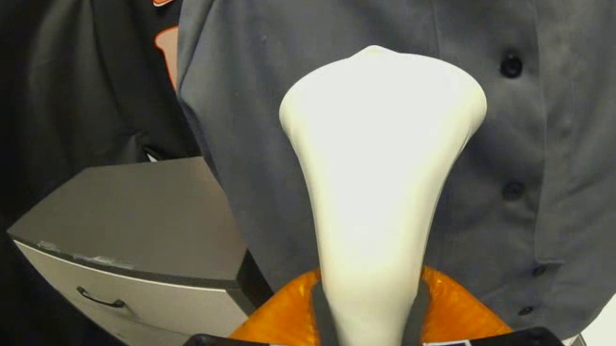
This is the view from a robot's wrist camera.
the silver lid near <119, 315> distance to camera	no silver lid visible
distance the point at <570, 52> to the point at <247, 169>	25 cm
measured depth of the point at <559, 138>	16 cm
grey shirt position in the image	<586, 71>
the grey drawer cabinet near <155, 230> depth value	35 cm
